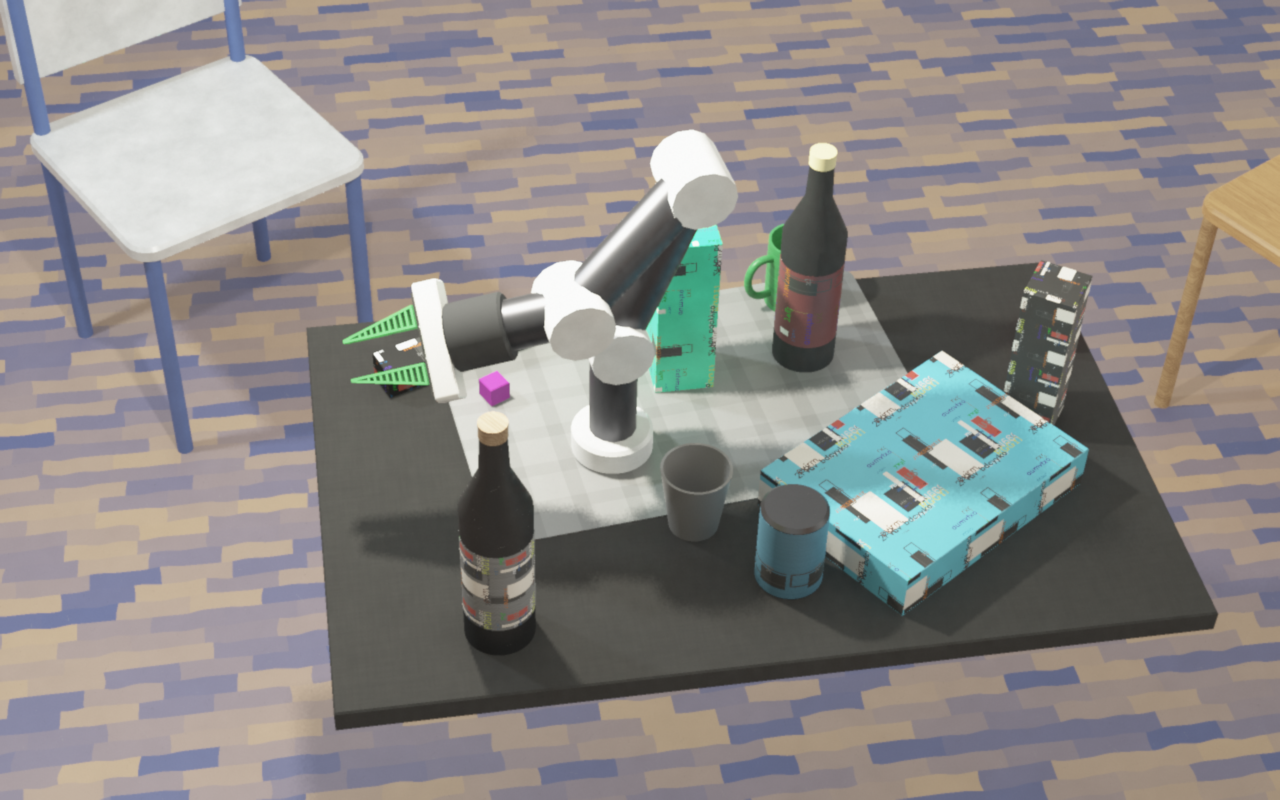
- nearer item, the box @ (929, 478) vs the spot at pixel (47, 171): The box @ (929, 478).
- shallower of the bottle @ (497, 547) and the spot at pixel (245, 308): The bottle @ (497, 547).
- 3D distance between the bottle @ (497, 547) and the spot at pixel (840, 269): 0.60 m.
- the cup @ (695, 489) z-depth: 2.29 m.
